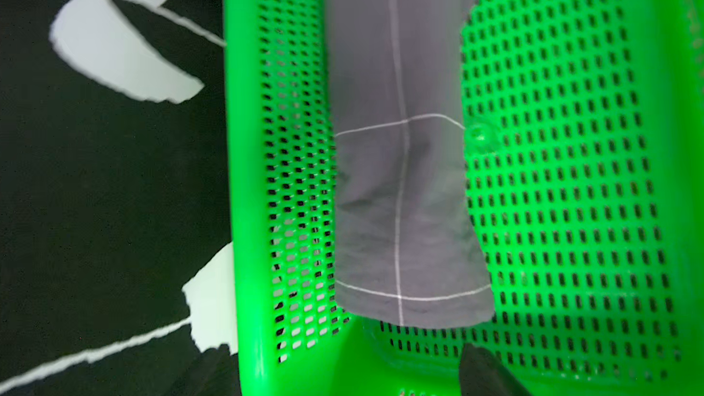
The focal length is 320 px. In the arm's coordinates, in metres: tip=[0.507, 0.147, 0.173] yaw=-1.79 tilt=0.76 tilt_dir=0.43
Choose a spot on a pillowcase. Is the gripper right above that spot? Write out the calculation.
Pillowcase: at (402, 124)
Where the gripper would land: (434, 298)
Offset right in the picture ≈ -0.015 m
Offset up in the picture ≈ 0.092 m
Picture right, in the arm's axes = (cos(yaw), sin(yaw)) = (cos(-1.79), sin(-1.79)) = (-0.217, -0.976)
Picture up, in the arm's axes = (-sin(yaw), cos(yaw)) = (0.976, -0.217)
Move = offset right × picture right + offset up × picture up = -0.015 × (-0.217, -0.976) + 0.092 × (0.976, -0.217) = (0.093, -0.005) m
Goal = tip + move = (0.507, 0.147) + (0.093, -0.005) = (0.600, 0.142) m
Length of the move = √(0.093² + (-0.005)²) = 0.093 m
Lined up (within 0.02 m)? 0.093 ≥ 0.02, so no
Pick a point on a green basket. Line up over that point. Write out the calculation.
Green basket: at (591, 149)
Where the gripper would land: (434, 298)
Offset right in the picture ≈ 0.080 m
Offset up in the picture ≈ 0.077 m
Picture right, in the arm's axes = (cos(yaw), sin(yaw)) = (cos(-1.79), sin(-1.79)) = (-0.217, -0.976)
Picture up, in the arm's axes = (-sin(yaw), cos(yaw)) = (0.976, -0.217)
Move = offset right × picture right + offset up × picture up = 0.080 × (-0.217, -0.976) + 0.077 × (0.976, -0.217) = (0.058, -0.095) m
Goal = tip + move = (0.507, 0.147) + (0.058, -0.095) = (0.565, 0.052) m
Length of the move = √(0.058² + (-0.095)²) = 0.111 m
Lined up before moving (within 0.02 m)? 0.111 ≥ 0.02, so no
